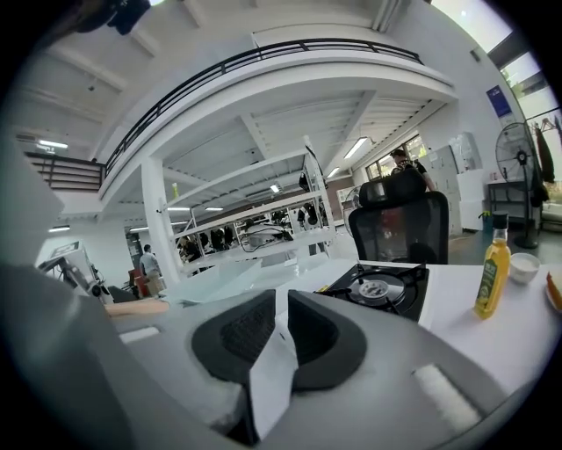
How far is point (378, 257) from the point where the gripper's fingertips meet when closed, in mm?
720

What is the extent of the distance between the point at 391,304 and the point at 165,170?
11.143 ft

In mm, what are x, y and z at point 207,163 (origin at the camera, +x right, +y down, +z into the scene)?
(-1640, -1372, 2579)

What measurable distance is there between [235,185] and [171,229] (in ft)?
3.60

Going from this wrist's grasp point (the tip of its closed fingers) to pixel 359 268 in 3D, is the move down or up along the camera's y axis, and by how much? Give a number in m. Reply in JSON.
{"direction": "down", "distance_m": 0.073}

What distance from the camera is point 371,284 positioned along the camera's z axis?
25.7 cm

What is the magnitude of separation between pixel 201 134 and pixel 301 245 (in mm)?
1875

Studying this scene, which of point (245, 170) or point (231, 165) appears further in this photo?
point (231, 165)

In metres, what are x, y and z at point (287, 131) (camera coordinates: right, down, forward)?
(0.123, -1.859, 2.327)

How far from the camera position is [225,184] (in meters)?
1.43

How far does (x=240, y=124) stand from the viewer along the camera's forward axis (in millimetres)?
1757

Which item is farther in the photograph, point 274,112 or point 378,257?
point 274,112

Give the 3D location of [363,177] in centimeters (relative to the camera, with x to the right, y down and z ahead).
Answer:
(297.5, -173.4, 424.3)

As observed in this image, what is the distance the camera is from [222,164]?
2.89 m

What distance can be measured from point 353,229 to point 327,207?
48.2cm

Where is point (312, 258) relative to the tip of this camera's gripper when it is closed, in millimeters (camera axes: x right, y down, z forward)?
(416, 402, 1603)

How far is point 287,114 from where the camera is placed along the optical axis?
182.4cm

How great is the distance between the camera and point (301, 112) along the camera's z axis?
1.82 m

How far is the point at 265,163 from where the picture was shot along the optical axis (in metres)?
1.22

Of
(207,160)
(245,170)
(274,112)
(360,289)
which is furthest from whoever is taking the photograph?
(207,160)

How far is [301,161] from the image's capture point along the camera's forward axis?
1445 mm

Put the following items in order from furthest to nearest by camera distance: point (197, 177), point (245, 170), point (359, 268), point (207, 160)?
point (197, 177) → point (207, 160) → point (245, 170) → point (359, 268)

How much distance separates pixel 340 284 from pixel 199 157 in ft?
10.03

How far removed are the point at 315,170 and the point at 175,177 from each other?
115.09 inches

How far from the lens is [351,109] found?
1849mm

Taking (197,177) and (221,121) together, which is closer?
(221,121)

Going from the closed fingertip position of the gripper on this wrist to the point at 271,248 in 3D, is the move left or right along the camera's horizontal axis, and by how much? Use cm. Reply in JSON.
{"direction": "left", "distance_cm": 9.1}
